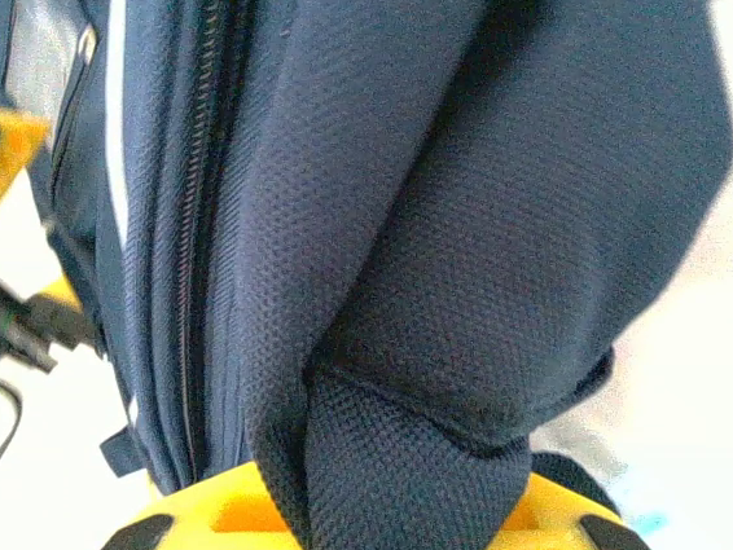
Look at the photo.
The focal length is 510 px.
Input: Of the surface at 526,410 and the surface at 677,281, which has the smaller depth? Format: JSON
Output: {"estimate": "surface at 526,410"}
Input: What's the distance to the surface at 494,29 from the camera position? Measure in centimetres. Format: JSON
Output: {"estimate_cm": 6.4}
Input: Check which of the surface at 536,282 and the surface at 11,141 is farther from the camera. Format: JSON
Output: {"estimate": "surface at 11,141"}
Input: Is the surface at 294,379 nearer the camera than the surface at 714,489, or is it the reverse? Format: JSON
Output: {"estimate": "surface at 294,379"}
